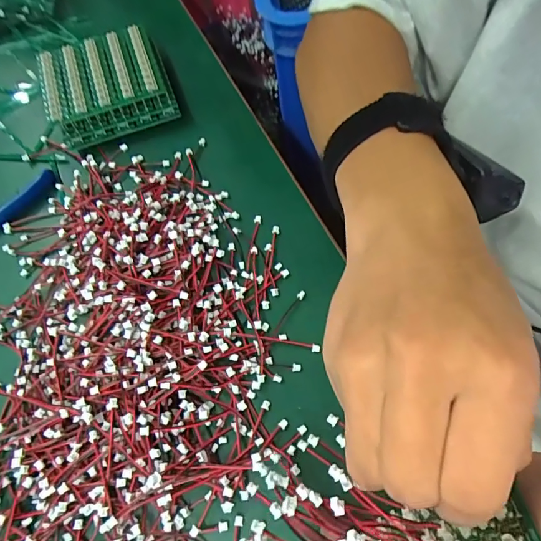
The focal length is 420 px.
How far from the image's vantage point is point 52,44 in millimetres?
376

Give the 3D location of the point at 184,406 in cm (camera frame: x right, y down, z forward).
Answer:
(-4.8, 7.5, 22.9)

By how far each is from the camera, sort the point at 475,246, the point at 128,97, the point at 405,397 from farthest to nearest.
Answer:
the point at 128,97, the point at 475,246, the point at 405,397

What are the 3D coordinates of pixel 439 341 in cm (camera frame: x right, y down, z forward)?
(5.0, 2.1, 12.3)

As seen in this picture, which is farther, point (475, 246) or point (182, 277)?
point (182, 277)

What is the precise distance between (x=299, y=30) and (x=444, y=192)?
348 mm

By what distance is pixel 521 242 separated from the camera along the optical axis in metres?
0.28

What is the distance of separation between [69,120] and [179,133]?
80 millimetres

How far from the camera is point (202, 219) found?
28.8 centimetres

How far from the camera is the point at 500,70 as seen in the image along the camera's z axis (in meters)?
0.24

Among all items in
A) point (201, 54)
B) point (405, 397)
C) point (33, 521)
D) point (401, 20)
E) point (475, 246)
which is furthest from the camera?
point (201, 54)

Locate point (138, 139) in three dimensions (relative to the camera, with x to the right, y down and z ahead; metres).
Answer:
(-0.101, -0.100, 0.318)

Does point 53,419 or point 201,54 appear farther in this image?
point 201,54

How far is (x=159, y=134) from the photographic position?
0.32 m

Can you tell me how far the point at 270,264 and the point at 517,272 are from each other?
0.17 meters

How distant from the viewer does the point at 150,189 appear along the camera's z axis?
0.30m

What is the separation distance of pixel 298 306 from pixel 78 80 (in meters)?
0.24

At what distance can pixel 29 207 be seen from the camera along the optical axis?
306 mm

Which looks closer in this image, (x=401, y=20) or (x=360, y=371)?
(x=360, y=371)

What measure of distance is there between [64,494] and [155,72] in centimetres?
28.4

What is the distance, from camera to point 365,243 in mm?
176

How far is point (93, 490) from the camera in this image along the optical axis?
0.22m

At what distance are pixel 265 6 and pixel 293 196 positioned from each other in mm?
261
